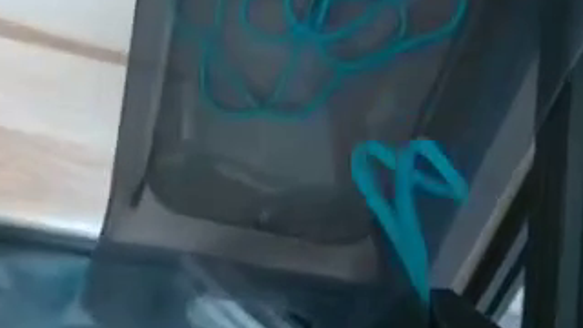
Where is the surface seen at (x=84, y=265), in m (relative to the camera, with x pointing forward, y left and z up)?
(0.331, 0.110, -0.055)

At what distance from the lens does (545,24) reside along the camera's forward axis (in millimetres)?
199

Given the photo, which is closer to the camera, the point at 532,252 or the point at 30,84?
the point at 532,252

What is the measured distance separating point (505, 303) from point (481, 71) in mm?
140

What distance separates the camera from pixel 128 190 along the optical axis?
307 millimetres

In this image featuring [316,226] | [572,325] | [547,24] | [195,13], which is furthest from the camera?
[316,226]

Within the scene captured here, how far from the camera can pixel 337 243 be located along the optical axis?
326mm

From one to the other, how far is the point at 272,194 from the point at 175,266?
69 millimetres

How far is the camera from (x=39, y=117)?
28.7cm

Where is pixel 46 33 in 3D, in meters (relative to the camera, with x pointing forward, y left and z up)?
(0.267, 0.101, 0.054)

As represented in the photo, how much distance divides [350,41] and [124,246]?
16.3 centimetres

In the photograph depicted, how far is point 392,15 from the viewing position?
261 millimetres

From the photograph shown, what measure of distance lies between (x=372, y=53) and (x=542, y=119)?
0.096m

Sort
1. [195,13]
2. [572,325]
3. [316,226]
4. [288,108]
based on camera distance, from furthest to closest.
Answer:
[316,226]
[288,108]
[195,13]
[572,325]

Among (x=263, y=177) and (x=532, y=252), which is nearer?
(x=532, y=252)

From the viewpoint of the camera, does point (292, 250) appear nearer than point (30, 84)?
No

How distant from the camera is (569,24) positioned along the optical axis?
186 millimetres

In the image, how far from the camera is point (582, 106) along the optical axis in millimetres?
183

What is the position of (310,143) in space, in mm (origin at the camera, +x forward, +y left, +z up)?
(294, -10, 10)

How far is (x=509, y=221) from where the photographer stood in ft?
0.964

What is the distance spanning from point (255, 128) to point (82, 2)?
3.50 inches

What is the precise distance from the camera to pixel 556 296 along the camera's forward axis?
0.168m

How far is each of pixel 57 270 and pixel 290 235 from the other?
5.03 inches
